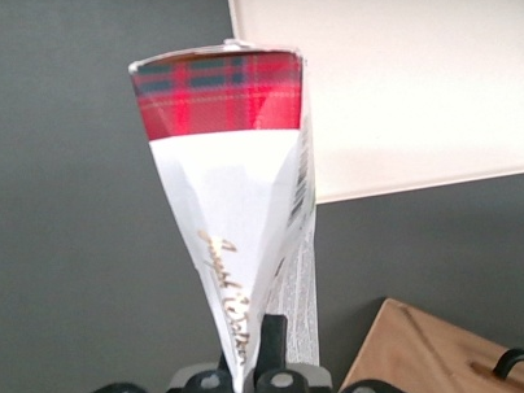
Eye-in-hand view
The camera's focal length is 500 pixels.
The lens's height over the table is 536 millimeters.
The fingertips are 381 millimeters off the table.
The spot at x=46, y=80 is 0 millimeters above the table.
